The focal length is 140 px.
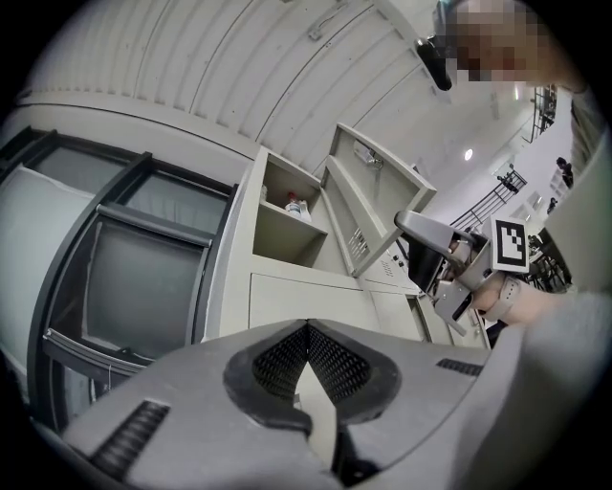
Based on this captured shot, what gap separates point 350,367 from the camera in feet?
0.204

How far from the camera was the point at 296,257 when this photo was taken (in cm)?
58.1

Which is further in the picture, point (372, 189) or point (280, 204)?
point (280, 204)

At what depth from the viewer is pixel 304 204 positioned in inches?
23.58

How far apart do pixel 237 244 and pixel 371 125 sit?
1792mm

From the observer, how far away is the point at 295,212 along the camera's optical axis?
1.697 feet

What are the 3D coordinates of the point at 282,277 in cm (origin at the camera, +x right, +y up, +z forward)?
(-3.6, -4.6, 20.9)

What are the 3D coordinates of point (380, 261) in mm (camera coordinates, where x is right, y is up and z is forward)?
(273, -60, 504)

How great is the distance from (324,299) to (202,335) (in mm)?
692

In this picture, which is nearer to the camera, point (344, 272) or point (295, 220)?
point (344, 272)

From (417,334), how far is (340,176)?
601 mm

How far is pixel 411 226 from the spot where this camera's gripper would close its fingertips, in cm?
16.1

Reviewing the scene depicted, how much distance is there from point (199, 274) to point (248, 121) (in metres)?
1.390

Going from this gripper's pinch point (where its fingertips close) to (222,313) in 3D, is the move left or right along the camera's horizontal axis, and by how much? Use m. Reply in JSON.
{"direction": "left", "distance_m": 0.098}

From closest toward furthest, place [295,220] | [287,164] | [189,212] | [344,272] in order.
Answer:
[344,272], [295,220], [287,164], [189,212]

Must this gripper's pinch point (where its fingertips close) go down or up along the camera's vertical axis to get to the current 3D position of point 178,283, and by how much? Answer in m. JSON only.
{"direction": "down", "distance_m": 0.166}

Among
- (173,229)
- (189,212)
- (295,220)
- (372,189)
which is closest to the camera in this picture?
(372,189)

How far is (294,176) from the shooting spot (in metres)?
0.538

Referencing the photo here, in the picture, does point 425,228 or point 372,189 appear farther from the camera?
point 372,189

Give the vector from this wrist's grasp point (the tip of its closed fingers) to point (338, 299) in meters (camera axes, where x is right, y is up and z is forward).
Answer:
(0.050, -0.046, 0.146)

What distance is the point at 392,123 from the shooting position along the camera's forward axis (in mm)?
1154

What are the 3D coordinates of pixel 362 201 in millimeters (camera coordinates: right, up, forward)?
(128, 101, 310)

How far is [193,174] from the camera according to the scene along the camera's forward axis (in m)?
1.071

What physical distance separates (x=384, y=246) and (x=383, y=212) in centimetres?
6.9

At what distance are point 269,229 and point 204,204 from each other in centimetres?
113.5

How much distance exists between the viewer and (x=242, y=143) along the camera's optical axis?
3.755 feet

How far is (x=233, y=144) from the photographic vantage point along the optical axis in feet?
3.575
